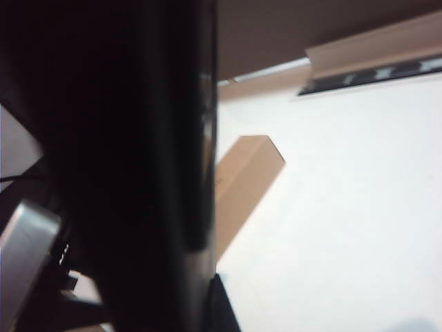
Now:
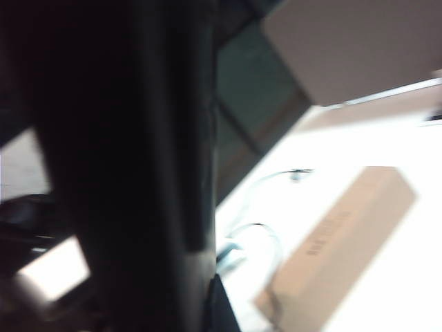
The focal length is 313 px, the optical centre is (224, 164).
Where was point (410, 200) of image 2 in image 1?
[278, 167]
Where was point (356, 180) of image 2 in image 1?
[233, 149]
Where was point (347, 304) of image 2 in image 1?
[221, 265]
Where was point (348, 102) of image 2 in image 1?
[235, 78]
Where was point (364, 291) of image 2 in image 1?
[236, 251]
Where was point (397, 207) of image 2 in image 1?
[267, 172]
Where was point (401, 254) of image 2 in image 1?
[269, 215]
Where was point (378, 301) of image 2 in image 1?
[248, 259]
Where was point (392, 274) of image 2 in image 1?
[260, 233]
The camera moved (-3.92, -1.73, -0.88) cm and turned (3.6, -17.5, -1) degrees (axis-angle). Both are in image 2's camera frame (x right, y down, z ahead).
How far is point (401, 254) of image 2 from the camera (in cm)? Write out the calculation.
Match in image 1: (269, 215)
Lens distortion: small
Corrected for the turn = (269, 215) rotated by (-3.6, 17.5, 1) degrees = (375, 243)
Parallax in x = 375 − 401 = -26 px
Pixels from centre = 375 − 224 = 151 px
Depth = (focal length × move right − pixels from centre × move ahead) / parallax = (313 × (-3.92) − 151 × (-0.88)) / (-26) = (-1226.96 − (-132.88)) / (-26) = -1094.08 / (-26) = 42.1 cm
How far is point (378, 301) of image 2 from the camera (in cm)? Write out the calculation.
Match in image 1: (248, 259)
Lens distortion: small
Corrected for the turn = (248, 259) rotated by (-3.6, 17.5, 1) degrees = (349, 290)
Parallax in x = 349 − 378 = -29 px
Pixels from centre = 349 − 224 = 125 px
Depth = (focal length × move right − pixels from centre × move ahead) / parallax = (313 × (-3.92) − 125 × (-0.88)) / (-29) = (-1226.96 − (-110)) / (-29) = -1116.96 / (-29) = 38.5 cm
